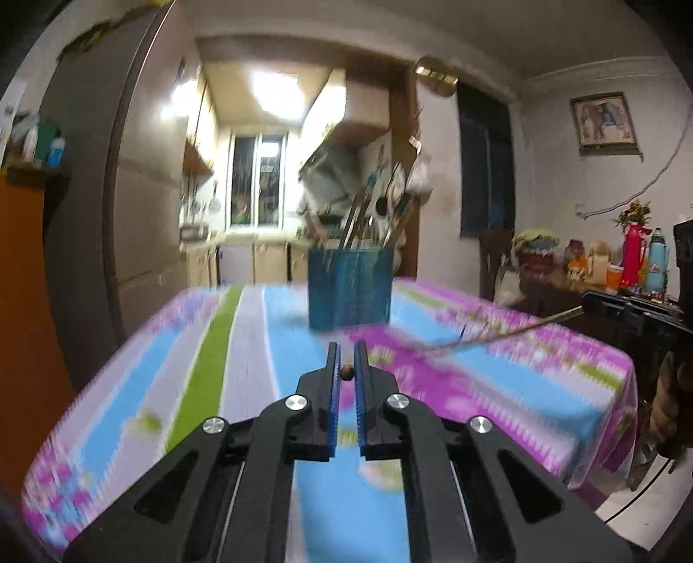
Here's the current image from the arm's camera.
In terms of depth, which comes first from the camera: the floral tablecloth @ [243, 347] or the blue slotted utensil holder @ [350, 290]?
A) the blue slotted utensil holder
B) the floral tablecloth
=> B
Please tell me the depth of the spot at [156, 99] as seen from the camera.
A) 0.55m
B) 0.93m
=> A
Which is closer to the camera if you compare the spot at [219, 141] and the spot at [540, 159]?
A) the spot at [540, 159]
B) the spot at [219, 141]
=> A
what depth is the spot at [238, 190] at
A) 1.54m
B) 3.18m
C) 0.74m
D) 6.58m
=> B
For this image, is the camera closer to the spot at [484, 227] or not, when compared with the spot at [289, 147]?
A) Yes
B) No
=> A
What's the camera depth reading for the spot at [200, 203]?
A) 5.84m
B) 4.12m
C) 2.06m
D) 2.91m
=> D
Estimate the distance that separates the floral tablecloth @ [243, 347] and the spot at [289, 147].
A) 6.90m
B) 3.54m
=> B
